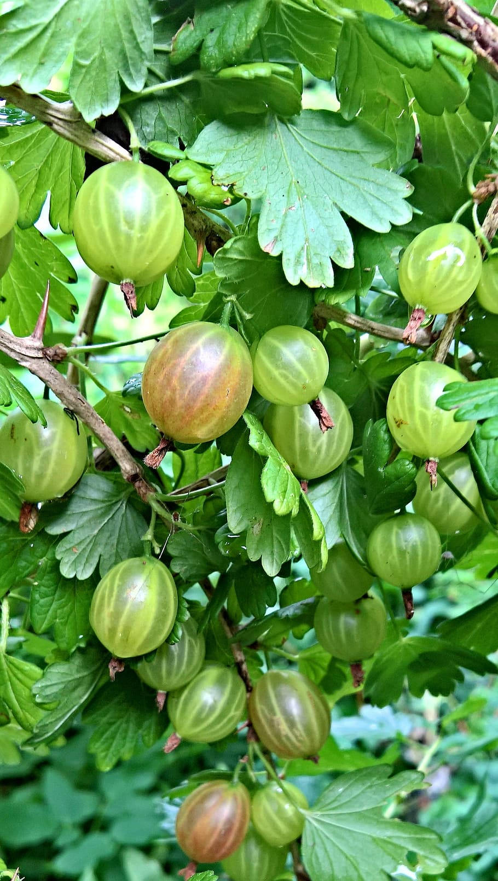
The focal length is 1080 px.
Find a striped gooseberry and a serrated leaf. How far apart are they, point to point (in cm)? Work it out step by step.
Striped gooseberry: at (128, 223), depth ≈ 17.6 cm
Serrated leaf: at (297, 185), depth ≈ 19.0 cm
Offset in the image plane ≈ 3.0 cm
Depth offset = 19.0 - 17.6 = 1.4 cm
Total distance = √(offset in the image plane² + depth offset²) = √(3.0² + 1.4²) = 3.3 cm
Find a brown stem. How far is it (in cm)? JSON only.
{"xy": [369, 325], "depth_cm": 20.8}
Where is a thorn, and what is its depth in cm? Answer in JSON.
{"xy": [42, 316], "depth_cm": 20.2}
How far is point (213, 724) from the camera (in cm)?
22.9
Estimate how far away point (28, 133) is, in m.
0.21
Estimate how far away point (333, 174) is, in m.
0.19
